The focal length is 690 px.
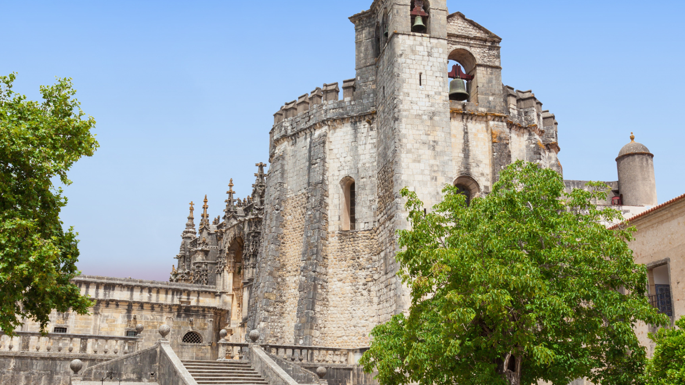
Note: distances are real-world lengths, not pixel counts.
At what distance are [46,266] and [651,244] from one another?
48.4ft

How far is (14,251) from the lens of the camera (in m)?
12.6

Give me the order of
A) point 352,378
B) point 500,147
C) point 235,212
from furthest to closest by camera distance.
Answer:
point 235,212, point 500,147, point 352,378

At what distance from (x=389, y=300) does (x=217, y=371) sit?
8.68m

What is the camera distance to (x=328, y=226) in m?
29.0

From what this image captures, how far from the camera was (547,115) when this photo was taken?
31521 mm

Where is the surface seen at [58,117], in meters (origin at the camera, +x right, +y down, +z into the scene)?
(-6.07, -1.60, 14.55)

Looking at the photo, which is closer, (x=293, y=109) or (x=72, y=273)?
(x=72, y=273)

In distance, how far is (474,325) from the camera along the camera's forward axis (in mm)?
13499

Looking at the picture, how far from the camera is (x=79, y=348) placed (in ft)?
64.4

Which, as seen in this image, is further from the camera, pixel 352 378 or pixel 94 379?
pixel 352 378

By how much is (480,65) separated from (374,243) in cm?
901

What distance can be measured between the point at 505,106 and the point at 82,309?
66.9 feet

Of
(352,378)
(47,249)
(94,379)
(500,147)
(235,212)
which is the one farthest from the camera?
(235,212)

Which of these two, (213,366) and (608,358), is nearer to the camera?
(608,358)

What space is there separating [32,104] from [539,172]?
10.8 metres

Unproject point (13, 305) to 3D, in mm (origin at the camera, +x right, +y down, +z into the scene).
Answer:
(-6361, 2195, 13083)

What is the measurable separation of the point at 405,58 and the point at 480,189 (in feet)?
19.8

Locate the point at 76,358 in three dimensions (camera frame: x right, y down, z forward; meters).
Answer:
(-7.58, 4.72, 19.28)

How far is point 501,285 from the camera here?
12.5 m

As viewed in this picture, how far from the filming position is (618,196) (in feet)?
114

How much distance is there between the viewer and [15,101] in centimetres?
1432

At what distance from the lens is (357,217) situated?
28455 mm
